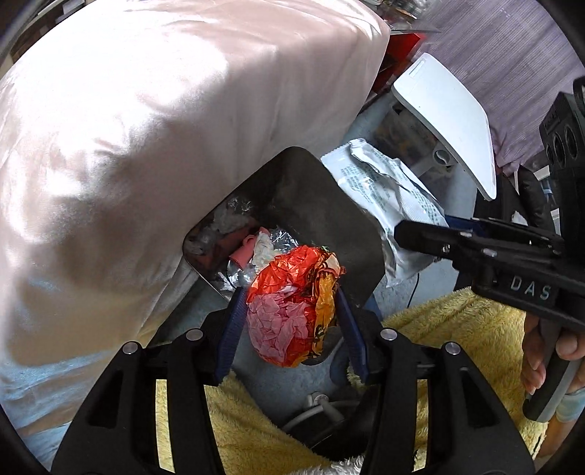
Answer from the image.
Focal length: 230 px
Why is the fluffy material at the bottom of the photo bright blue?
It isn't blue; the fluffy material is yellow.
Guess how far the yellow fluffy rug located at (456, 335) is from the lens.
0.201 metres
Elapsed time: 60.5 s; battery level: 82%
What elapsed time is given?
60.5 s
I'd like the distance from the camera to the dark trash bin located at (322, 216).
0.344 metres
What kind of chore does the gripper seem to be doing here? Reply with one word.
Tidying
please estimate depth for the pink satin cloth located at (164, 109)
0.073 metres
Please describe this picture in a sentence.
A black gripper holds a shiny, crumpled red and orange wrapper over a dark bin with some litter in it, with pale shiny fabric and yellow fluffy material nearby.
